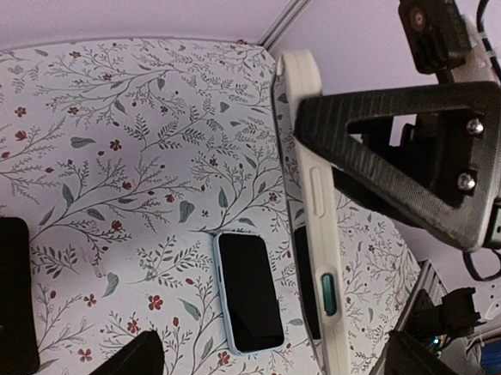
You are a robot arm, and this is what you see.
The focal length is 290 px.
Query: Looking down the gripper's axis, how far ahead of the tips is the light blue phone case at x=232, y=347?
Result: The forward offset of the light blue phone case at x=232, y=347 from the gripper's fingertips along the gripper's axis is 133 millimetres.
Query: Looking down the gripper's axis, how far ahead of the tips is the white phone case at x=296, y=64?
Result: The forward offset of the white phone case at x=296, y=64 from the gripper's fingertips along the gripper's axis is 48 millimetres.
Query: How far left or right of the fingertips is the white phone case at x=296, y=64?
Result: Relative to the jaws, the side-to-side position of the white phone case at x=296, y=64 is 8 millimetres right.
Query: Gripper needs to go left or right to reach the light blue phone case at x=232, y=347?
Result: Measured against the claw, the light blue phone case at x=232, y=347 lies left.
